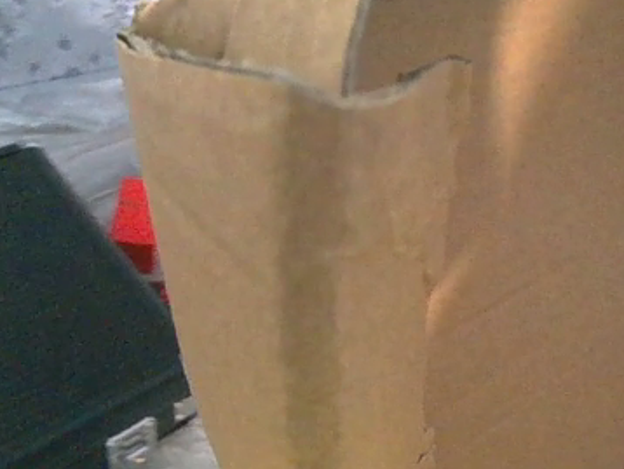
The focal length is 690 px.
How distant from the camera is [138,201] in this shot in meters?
0.470

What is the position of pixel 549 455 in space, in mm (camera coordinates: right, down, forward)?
(60, 56, 168)

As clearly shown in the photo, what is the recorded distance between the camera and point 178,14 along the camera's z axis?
7.0 centimetres

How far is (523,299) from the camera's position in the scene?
0.487ft

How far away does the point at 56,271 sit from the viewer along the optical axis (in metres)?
0.376

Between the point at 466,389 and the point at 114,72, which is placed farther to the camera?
the point at 114,72

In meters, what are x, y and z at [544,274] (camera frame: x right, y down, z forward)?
(0.052, 0.009, 0.152)

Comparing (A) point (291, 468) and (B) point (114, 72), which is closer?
(A) point (291, 468)

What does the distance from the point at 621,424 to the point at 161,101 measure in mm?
176

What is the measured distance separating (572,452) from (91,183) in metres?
0.422

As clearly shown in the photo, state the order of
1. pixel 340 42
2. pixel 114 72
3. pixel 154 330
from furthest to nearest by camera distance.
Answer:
pixel 114 72, pixel 154 330, pixel 340 42

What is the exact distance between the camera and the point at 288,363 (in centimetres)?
6.1

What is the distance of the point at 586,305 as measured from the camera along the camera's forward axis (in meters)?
0.166

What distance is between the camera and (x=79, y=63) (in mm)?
613

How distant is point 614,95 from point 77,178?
1.425ft

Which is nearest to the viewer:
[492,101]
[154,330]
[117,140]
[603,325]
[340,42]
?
[340,42]

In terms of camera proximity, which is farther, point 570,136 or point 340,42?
point 570,136

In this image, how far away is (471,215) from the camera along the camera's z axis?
0.432 feet

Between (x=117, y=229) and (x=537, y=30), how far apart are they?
362mm

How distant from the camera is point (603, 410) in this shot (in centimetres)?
18.2

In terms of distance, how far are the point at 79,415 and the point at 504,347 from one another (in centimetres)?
24.2

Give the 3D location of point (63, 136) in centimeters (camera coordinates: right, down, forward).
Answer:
(-19.3, -7.5, 54.2)

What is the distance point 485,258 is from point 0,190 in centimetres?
34.7
